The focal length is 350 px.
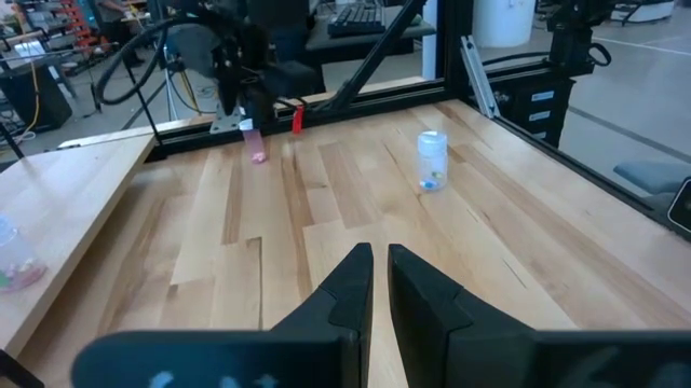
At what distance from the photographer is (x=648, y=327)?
240mm

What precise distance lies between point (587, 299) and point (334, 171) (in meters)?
0.312

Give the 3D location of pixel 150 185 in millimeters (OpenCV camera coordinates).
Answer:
(-287, -16, 504)

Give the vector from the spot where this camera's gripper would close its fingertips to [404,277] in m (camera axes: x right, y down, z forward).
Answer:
(0.003, 0.000, -0.029)

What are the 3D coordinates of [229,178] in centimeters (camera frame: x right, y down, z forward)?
(-16.9, -2.7, 49.5)

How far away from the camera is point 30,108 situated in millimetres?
3105

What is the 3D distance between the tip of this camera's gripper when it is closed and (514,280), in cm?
22.3

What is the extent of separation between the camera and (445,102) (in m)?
0.637

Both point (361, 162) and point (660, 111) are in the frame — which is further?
point (660, 111)

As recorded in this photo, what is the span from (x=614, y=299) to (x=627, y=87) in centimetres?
333.3

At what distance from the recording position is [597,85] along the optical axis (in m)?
2.863

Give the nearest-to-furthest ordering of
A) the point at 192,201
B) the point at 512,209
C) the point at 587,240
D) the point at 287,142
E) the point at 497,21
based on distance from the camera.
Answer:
the point at 587,240
the point at 512,209
the point at 192,201
the point at 287,142
the point at 497,21

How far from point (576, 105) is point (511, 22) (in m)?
1.342

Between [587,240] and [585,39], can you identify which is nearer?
[587,240]

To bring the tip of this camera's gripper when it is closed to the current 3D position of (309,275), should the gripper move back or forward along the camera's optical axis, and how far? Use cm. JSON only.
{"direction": "forward", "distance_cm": 21.0}

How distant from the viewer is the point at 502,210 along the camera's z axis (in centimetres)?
36.4

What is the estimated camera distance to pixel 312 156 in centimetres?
52.0

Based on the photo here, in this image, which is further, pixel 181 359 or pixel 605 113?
pixel 605 113

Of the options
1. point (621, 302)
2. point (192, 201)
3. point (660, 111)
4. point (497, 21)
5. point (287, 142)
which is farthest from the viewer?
point (497, 21)

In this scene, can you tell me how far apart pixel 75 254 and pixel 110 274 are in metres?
0.043

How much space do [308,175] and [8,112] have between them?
3.957 metres

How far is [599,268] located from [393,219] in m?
0.186

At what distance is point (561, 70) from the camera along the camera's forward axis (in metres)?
0.656

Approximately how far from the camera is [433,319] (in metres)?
0.063

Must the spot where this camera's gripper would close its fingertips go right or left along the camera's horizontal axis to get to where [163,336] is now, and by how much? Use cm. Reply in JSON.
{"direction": "left", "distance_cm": 2.9}

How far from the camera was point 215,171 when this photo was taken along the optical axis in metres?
0.516

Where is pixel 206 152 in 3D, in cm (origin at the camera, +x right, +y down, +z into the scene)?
(-23.5, -7.4, 57.7)
